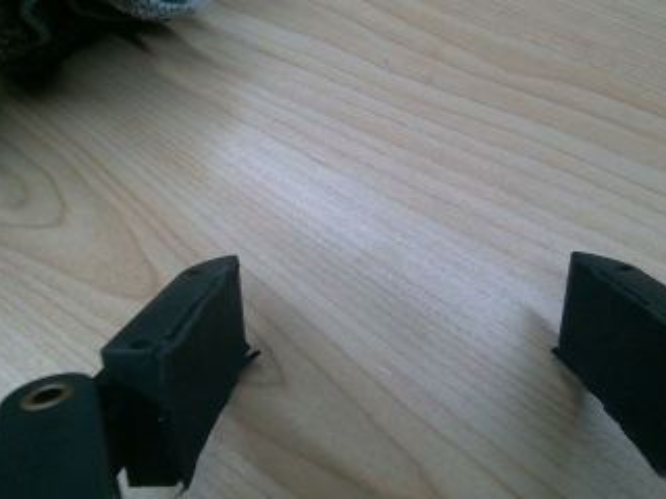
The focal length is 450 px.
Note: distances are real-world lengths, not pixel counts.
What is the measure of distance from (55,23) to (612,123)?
0.576 feet

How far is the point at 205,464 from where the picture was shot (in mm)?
93

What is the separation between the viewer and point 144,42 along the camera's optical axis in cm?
16.2

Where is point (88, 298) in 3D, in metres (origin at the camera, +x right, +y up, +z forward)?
(-0.059, -0.012, 0.114)

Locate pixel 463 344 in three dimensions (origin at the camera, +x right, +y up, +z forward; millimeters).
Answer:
(30, -22, 102)

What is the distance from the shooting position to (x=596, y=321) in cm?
7.5

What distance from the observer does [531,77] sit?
0.470ft

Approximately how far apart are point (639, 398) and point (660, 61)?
0.436 feet

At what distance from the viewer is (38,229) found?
12.5cm

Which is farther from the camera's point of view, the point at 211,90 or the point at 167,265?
the point at 211,90

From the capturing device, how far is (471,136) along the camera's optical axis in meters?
0.13

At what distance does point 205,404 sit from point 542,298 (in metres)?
0.08

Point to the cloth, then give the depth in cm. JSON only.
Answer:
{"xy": [32, 28], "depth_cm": 13.7}

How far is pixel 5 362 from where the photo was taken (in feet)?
0.35

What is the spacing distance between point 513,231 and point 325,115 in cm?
6.6

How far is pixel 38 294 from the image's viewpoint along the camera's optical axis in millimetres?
116

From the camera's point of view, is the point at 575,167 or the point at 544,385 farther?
the point at 575,167

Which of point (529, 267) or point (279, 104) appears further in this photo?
point (279, 104)
